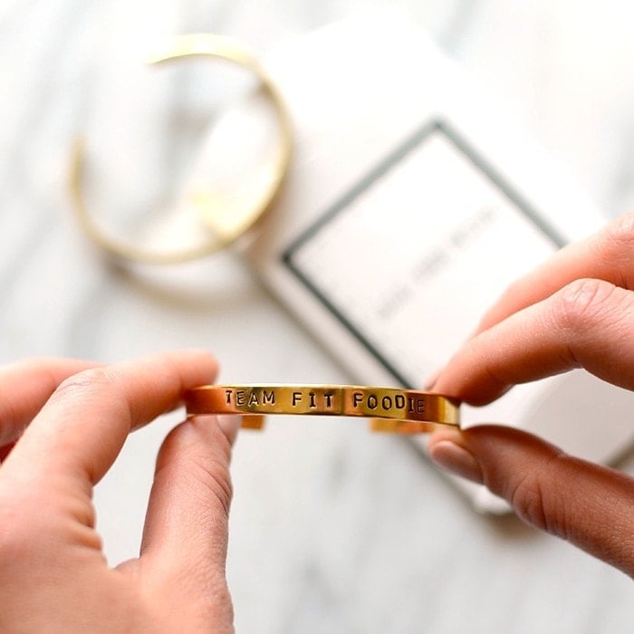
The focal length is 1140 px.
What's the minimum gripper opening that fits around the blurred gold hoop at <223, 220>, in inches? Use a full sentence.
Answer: To fit around the blurred gold hoop at <223, 220>, the fingers should spread 2.3 inches.
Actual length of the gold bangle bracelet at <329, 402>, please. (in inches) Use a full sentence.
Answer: The overall length of the gold bangle bracelet at <329, 402> works out to 2.1 inches.
